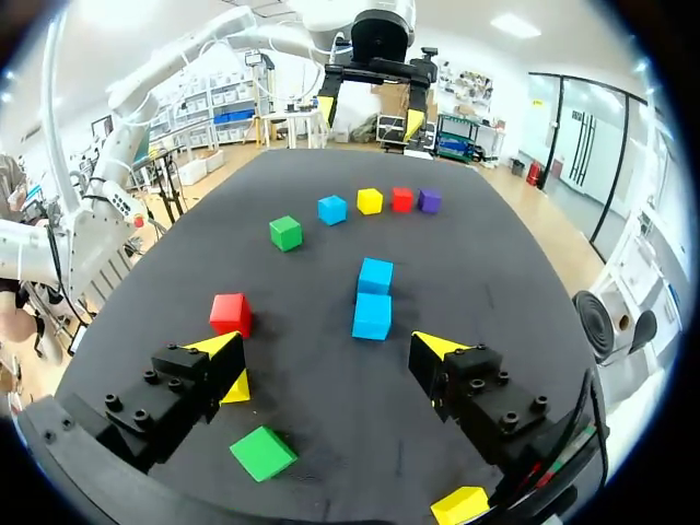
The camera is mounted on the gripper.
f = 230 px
**Cropping away the half of the image with the red cube at (x=232, y=316), which half would be kept, left or right?
[A] left
[B] right**
B

**With two side-by-side cameras at this spot, which would have the bigger pixel offset between views: the red cube at (x=232, y=316) or the green cube at (x=286, y=230)?
[A] the red cube
[B] the green cube**
A

**If you ran a tape measure from the lens to each object, which of the yellow cube at (x=370, y=199) or the blue cube at (x=373, y=308) would give the larger reading?
[A] the blue cube
[B] the yellow cube**
B

**To get the red cube at (x=232, y=316) out of the picture by the shortest sideways route, do I slide it right or left?
[A] right
[B] left**
B

